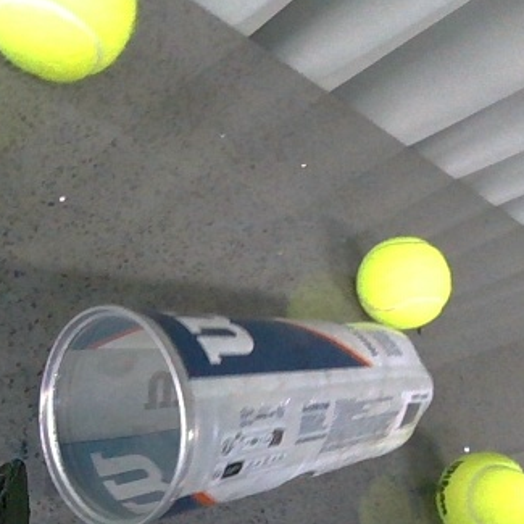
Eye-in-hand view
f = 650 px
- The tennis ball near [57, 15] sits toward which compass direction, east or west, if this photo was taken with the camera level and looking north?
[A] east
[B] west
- [B] west
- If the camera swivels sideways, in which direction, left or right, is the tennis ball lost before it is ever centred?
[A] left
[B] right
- [B] right
